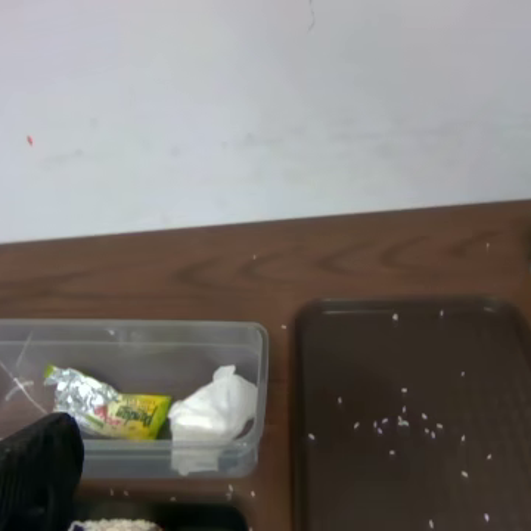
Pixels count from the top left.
From fingertips to the white tissue located at x=213, y=410, what's the distance in centimetres? Answer in JSON.
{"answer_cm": 43.3}
